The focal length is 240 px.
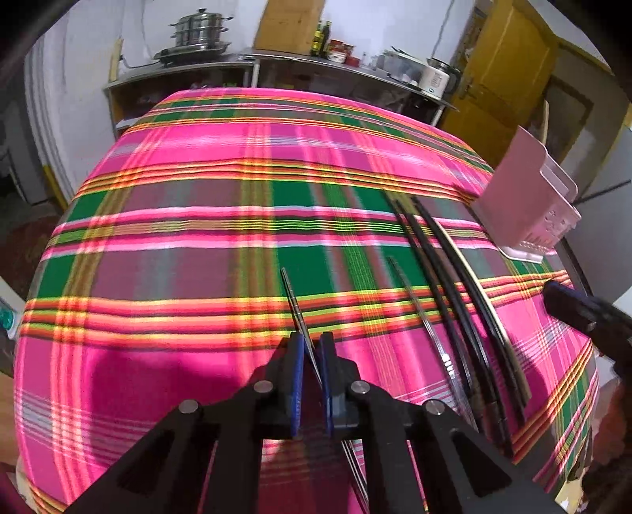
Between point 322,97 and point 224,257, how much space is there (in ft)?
1.496

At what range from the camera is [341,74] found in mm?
1077

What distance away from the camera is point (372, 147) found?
0.925 ft

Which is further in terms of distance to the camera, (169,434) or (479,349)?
(479,349)

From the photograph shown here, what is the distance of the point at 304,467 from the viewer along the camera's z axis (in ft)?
0.302

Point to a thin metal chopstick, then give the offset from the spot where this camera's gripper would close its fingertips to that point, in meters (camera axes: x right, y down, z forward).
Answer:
(294, 302), offset (-0.011, -0.020, 0.011)

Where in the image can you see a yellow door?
(502, 75)

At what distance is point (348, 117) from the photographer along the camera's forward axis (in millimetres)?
338

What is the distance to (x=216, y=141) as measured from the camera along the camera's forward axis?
0.222 meters

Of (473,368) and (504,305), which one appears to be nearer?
(473,368)

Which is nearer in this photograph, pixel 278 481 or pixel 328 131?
pixel 278 481

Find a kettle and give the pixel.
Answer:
(434,79)

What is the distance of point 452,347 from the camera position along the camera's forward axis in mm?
146

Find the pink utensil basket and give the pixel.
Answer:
(525, 197)

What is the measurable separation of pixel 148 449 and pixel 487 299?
0.801 feet

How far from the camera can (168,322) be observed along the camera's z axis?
116 mm

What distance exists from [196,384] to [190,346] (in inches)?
0.83

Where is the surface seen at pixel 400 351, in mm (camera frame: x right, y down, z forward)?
(54, 46, 138)

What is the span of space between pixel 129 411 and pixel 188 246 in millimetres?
109

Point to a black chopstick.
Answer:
(604, 191)

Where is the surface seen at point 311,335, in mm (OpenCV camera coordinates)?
(-1, 32, 133)

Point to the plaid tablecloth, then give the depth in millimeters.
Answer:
(197, 221), 157 millimeters

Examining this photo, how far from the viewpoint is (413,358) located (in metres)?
0.137
